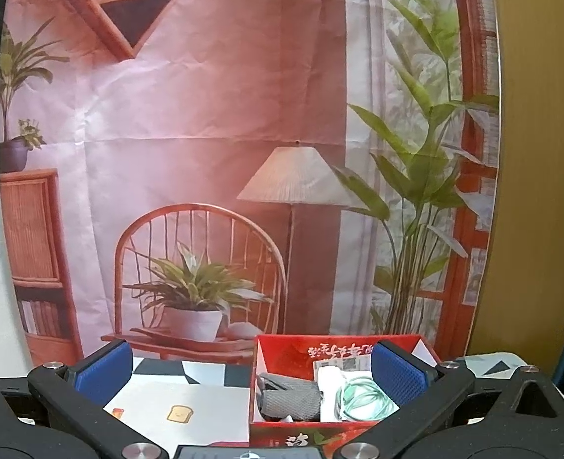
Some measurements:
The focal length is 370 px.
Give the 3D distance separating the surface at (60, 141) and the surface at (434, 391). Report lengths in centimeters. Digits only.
84.0
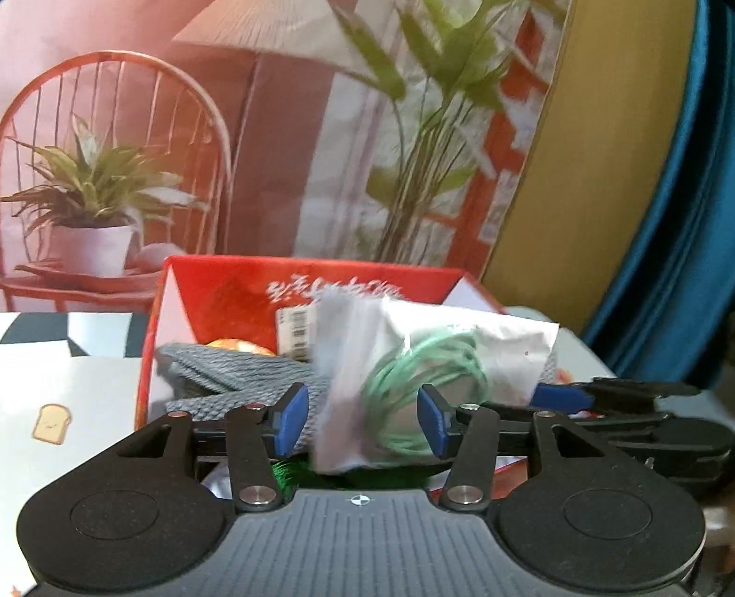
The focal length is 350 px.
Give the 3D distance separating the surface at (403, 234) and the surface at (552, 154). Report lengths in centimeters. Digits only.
32.5
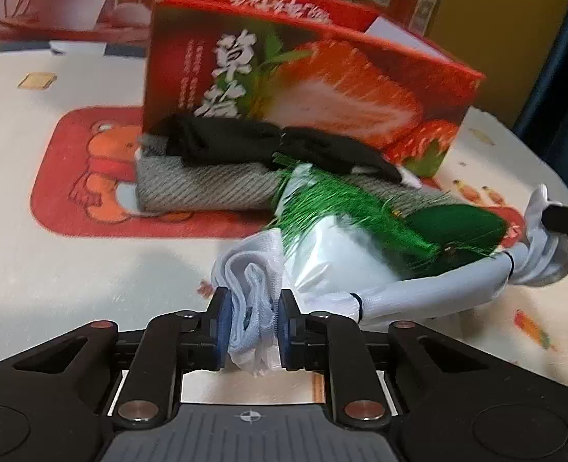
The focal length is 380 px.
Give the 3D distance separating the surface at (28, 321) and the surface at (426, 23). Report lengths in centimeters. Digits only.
82.6
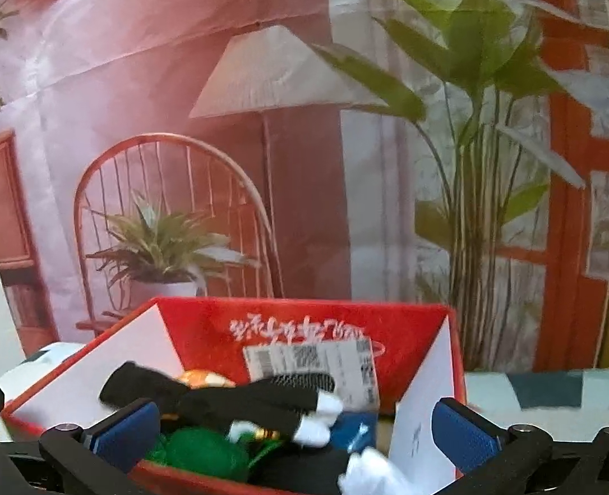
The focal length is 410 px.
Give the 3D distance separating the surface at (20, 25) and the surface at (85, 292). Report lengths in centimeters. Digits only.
60.9
